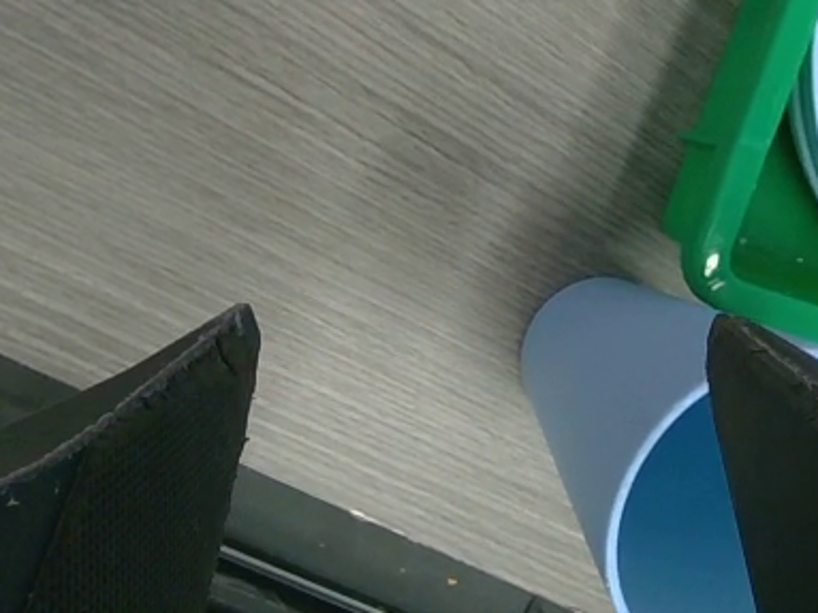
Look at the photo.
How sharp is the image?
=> It is somewhat soft and grainy, with little fine detail.
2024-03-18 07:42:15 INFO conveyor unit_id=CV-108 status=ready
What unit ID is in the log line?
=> CV-108
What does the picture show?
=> Two dark gripper fingers are over a grey wood-grain surface, with a blue cup and part of a green plastic container at the right.
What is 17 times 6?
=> 102
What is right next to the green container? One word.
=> Cup
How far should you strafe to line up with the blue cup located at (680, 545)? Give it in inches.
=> 2 inches right
